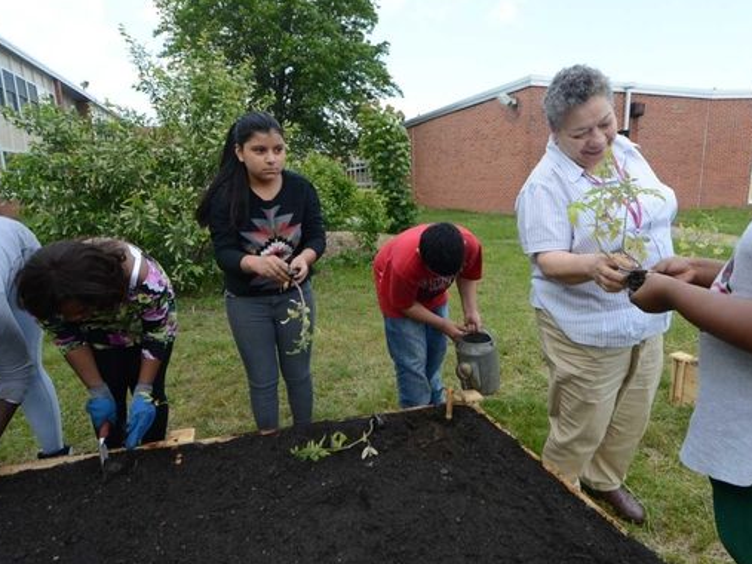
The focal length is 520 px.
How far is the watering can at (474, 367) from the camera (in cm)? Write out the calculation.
Endpoints: (484, 331), (484, 396)
Actual size ≈ 29.2 cm
Apparent size = 396 - 331 = 65 px
Depth = focal length · actual size / apparent size = 520 · 29.2 / 65 = 233.6 cm
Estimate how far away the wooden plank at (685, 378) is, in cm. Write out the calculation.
Endpoints: (683, 351), (683, 406)
Actual size ≈ 33.8 cm
Apparent size = 406 - 351 = 55 px
Depth = focal length · actual size / apparent size = 520 · 33.8 / 55 = 319.6 cm
